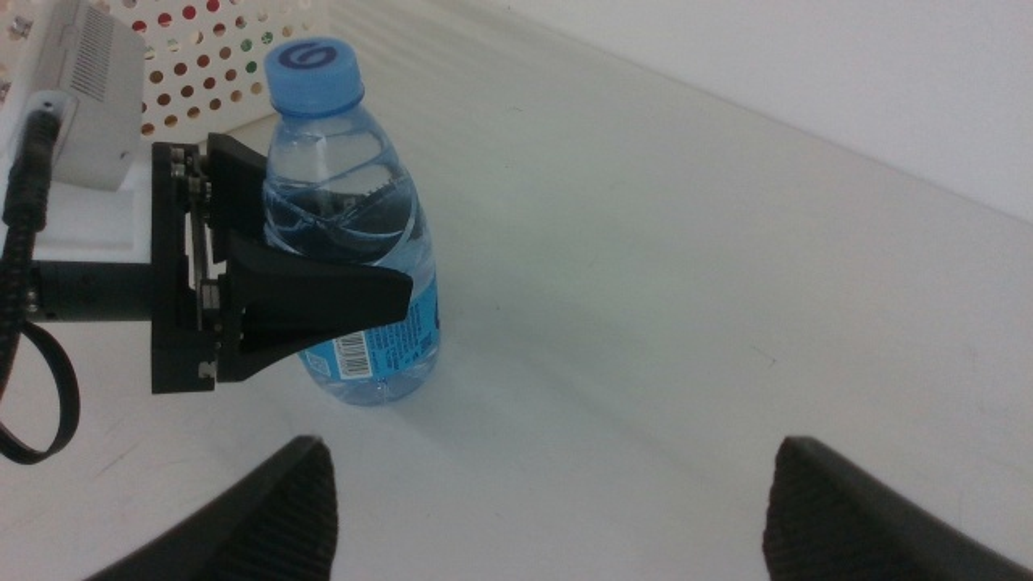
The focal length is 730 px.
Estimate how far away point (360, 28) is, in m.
0.669
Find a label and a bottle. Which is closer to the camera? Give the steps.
Label: pixel (372, 354), depth ≈ 31.8 cm
Bottle: pixel (339, 192), depth ≈ 26.9 cm
Depths: 26.9 < 31.8
Closer to the camera: bottle
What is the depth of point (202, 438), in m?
0.336
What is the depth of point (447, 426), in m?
0.345
